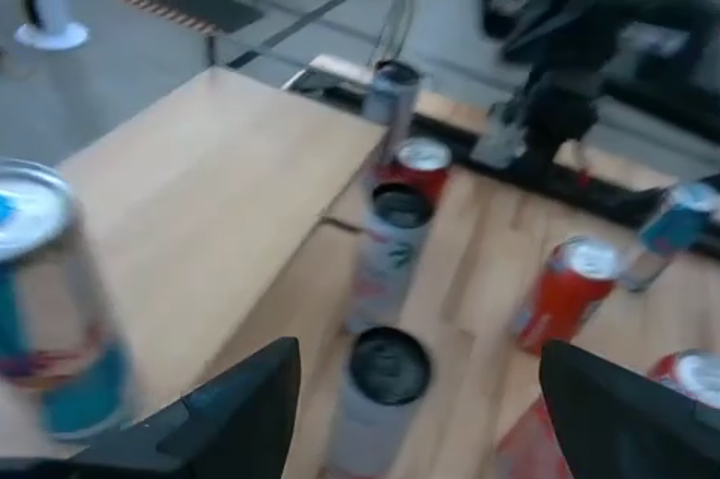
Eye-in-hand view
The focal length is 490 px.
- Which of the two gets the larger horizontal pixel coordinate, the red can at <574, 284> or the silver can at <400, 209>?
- The red can.
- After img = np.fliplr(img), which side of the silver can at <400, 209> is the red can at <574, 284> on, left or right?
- Left.
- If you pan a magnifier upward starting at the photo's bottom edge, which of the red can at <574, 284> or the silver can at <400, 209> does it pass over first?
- The red can.
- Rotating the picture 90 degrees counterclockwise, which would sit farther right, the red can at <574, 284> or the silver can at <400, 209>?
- The red can.
